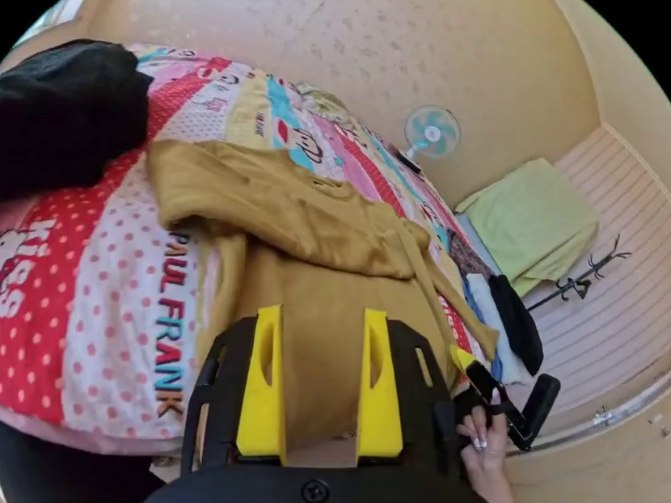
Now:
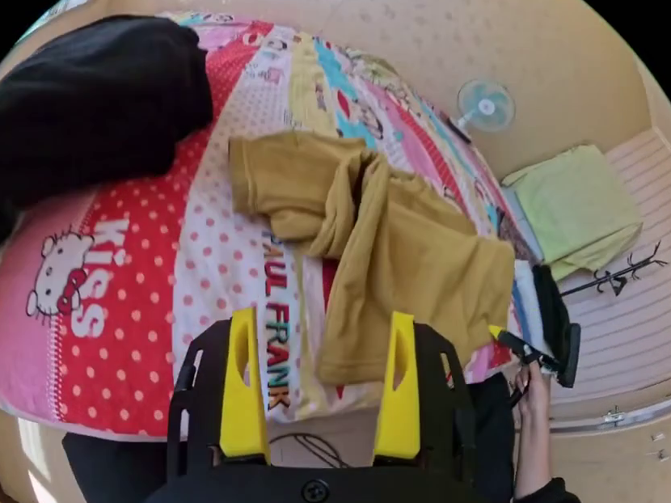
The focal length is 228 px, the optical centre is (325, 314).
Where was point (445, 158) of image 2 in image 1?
[389, 183]
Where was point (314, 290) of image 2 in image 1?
[214, 288]
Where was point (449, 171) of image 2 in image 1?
[393, 193]
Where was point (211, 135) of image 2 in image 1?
[142, 153]
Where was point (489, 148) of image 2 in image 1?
[438, 176]
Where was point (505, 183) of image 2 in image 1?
[458, 211]
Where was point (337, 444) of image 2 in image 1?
hidden
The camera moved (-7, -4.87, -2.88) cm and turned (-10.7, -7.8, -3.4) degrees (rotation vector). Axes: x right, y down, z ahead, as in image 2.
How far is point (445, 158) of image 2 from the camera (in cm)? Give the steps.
Match in image 1: (389, 183)
Lens distortion: too large to triangulate
Estimated depth ≈ 69.8 cm
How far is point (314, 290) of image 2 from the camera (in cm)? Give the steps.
Match in image 1: (214, 288)
Lens distortion: too large to triangulate
Estimated depth ≈ 25.5 cm
